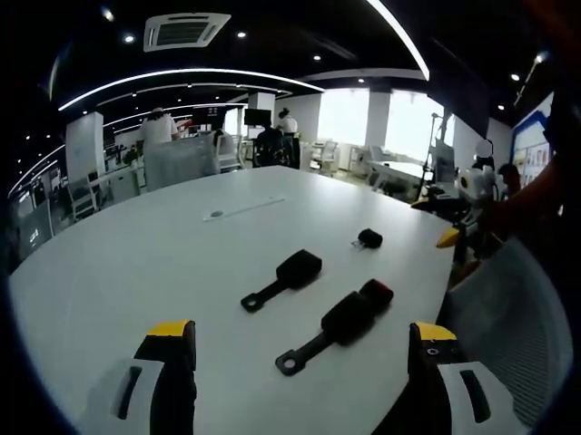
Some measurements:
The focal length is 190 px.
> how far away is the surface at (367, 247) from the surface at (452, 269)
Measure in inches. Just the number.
9.8
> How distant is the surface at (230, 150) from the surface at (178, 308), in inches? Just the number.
115.0
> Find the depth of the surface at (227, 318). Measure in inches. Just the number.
10.0
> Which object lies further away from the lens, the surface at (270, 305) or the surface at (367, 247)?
surface at (367, 247)
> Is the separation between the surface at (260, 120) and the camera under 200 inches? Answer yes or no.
yes
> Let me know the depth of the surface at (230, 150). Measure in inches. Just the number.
105.1
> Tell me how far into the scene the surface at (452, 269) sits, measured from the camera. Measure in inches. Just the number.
14.7
